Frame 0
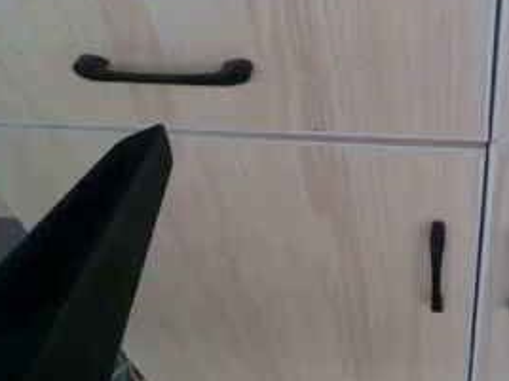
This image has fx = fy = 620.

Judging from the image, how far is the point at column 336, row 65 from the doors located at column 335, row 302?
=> 31.5 centimeters
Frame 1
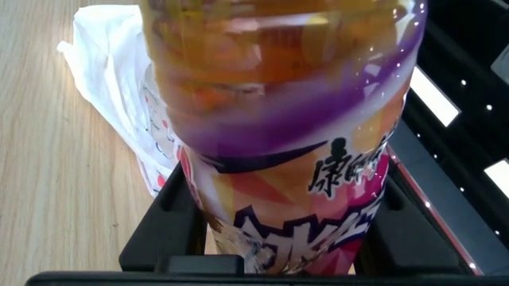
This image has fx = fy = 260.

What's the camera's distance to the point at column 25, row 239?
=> 13.9 centimeters
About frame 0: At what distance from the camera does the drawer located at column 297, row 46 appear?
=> 38.1 centimeters
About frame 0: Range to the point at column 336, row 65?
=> 38.4 centimeters
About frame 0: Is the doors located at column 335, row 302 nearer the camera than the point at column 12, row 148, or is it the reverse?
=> the point at column 12, row 148
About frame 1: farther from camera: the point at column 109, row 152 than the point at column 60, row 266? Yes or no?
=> yes
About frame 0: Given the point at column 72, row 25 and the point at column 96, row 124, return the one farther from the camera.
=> the point at column 96, row 124
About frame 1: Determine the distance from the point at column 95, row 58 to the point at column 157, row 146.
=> 9.7 centimeters
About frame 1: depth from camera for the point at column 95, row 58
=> 23.6 centimeters
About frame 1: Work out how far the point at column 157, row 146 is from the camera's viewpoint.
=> 26.5 centimeters
